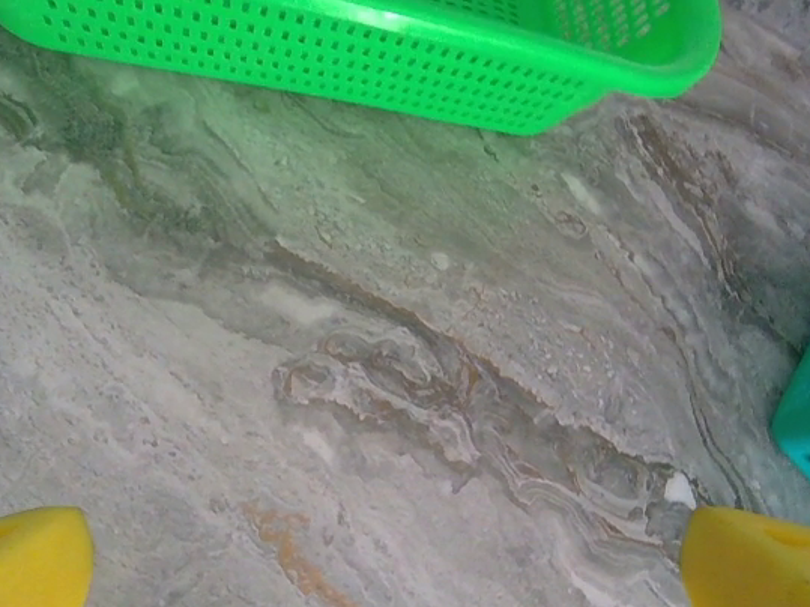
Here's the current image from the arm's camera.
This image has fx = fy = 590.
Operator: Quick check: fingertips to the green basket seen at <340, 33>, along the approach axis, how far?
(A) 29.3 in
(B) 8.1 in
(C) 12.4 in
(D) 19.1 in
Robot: (B)
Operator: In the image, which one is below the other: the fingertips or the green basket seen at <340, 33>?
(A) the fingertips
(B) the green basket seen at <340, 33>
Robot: (A)
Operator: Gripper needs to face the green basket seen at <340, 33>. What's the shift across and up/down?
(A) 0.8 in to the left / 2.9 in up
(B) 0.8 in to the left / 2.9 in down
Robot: (A)
